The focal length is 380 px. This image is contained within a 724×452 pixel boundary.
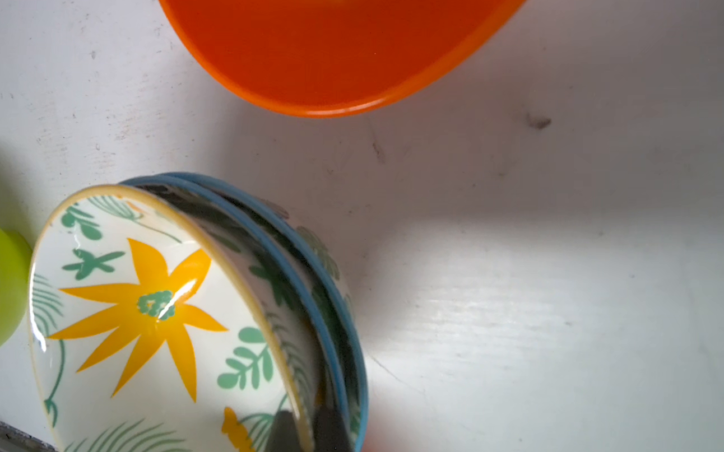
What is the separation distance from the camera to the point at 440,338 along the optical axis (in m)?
0.160

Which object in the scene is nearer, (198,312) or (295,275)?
(295,275)

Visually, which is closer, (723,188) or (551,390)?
(723,188)

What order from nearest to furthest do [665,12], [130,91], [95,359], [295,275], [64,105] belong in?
[295,275]
[665,12]
[95,359]
[130,91]
[64,105]

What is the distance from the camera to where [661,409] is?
0.140 m

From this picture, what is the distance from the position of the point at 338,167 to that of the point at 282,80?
0.059 metres

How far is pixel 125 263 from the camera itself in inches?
5.03

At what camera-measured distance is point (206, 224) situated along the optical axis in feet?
0.275

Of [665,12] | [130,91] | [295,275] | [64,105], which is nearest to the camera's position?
[295,275]

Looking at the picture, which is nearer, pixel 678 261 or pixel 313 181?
pixel 678 261

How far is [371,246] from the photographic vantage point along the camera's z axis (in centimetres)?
15.9

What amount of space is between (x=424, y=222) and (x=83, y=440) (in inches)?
5.80

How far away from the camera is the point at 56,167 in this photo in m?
0.219

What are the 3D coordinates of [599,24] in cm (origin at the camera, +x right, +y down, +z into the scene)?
(6.6, -5.3, 11.7)

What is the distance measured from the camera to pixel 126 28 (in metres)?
0.171

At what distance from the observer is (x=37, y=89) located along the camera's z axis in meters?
0.206

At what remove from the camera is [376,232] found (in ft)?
0.514

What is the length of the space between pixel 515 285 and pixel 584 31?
7.7cm

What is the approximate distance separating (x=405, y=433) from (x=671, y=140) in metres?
0.142

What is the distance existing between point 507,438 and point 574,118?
4.53 inches

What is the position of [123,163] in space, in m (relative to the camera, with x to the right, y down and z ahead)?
(-0.137, -0.033, 0.196)

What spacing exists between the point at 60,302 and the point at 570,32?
186 mm

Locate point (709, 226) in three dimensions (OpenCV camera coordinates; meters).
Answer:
(0.096, 0.000, 0.123)
